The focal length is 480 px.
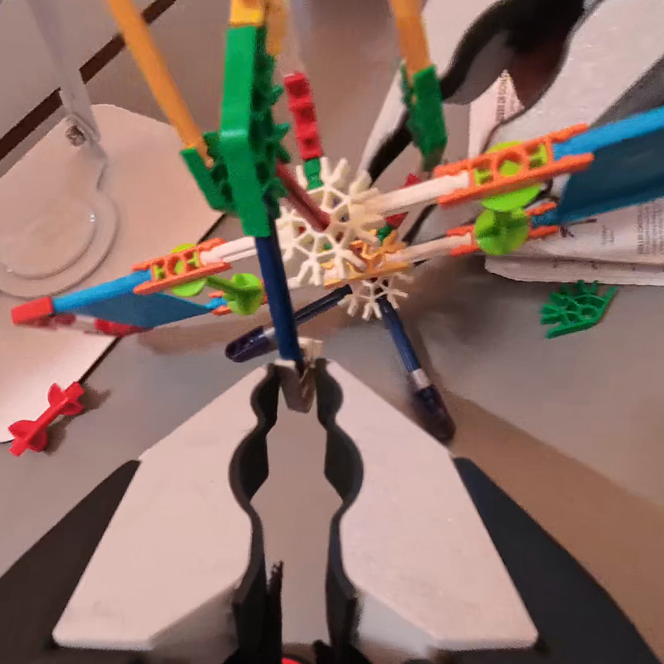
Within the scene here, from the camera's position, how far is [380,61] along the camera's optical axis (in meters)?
0.357

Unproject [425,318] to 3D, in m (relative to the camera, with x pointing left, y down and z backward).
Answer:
(-0.044, -0.002, -0.242)

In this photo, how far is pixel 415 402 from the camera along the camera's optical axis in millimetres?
217

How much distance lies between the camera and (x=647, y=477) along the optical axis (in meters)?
0.189

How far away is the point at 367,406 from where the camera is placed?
0.110 m

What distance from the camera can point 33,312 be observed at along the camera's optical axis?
0.627ft

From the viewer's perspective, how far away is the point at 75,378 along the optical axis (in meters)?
0.241

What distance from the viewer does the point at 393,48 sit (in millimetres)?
362

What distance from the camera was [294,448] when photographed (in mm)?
211

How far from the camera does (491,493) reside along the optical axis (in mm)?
84
